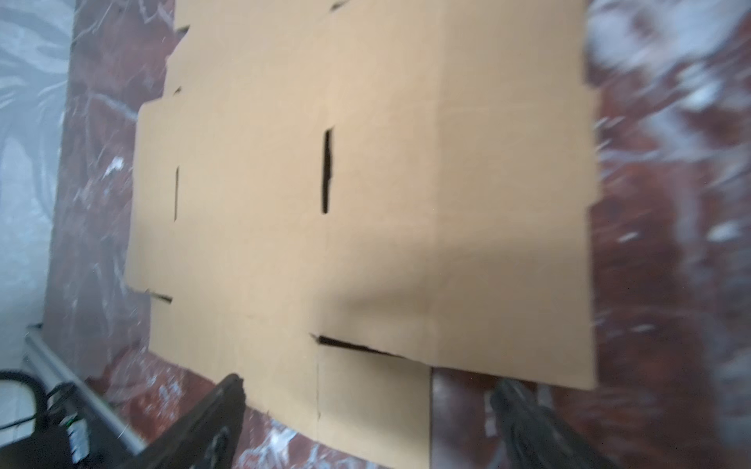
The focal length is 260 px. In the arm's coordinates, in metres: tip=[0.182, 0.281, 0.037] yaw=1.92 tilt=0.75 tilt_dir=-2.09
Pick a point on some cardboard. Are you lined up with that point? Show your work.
Cardboard: pixel (436, 95)
Where the gripper would land if lowered straight down: (397, 364)
Gap right in the picture ≈ 0.020 m
Gap up in the picture ≈ 0.107 m
Picture right, in the arm's axes = (cos(yaw), sin(yaw)) = (cos(1.92), sin(1.92)) = (-0.342, 0.940)
Picture up, in the arm's axes = (-sin(yaw), cos(yaw)) = (-0.940, -0.342)
Move = gap right × picture right + gap up × picture up = 0.020 × (-0.342, 0.940) + 0.107 × (-0.940, -0.342) = (-0.107, -0.018) m
Target = tip + move = (0.182, 0.281) + (-0.107, -0.018) = (0.075, 0.263) m
Distance to move = √((-0.107)² + (-0.018)²) = 0.109 m
Lined up (within 0.02 m)? 0.109 ≥ 0.02, so no
